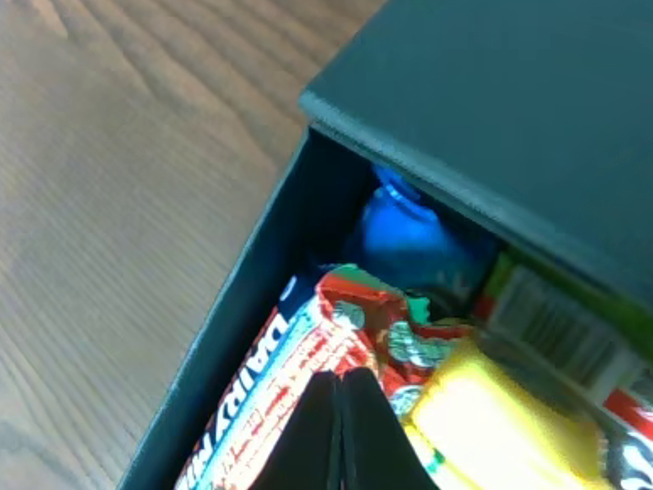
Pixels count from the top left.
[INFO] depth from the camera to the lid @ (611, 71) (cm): 12.2
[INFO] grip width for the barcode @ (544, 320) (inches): 0.7
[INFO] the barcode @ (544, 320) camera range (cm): 15.6
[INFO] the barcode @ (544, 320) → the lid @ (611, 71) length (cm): 7.1
